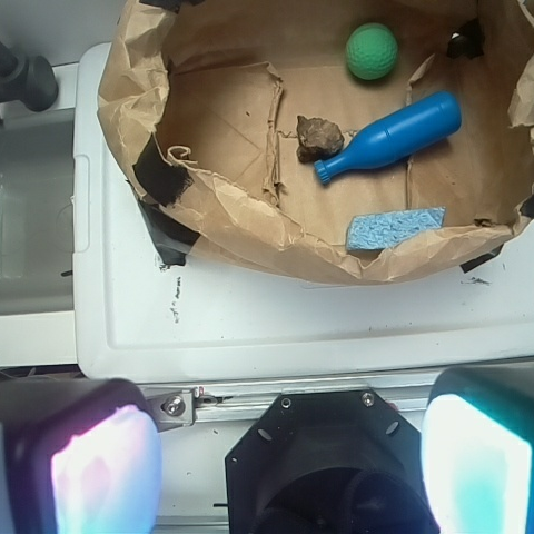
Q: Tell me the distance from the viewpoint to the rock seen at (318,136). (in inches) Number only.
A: 10.4
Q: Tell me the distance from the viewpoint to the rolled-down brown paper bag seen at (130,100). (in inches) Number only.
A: 8.0
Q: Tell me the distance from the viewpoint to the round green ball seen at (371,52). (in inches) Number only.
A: 10.5
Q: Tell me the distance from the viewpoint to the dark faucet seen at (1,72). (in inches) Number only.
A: 11.2
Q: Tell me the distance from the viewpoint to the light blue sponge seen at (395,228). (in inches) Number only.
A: 10.2
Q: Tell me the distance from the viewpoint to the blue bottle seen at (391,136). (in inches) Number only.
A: 10.3
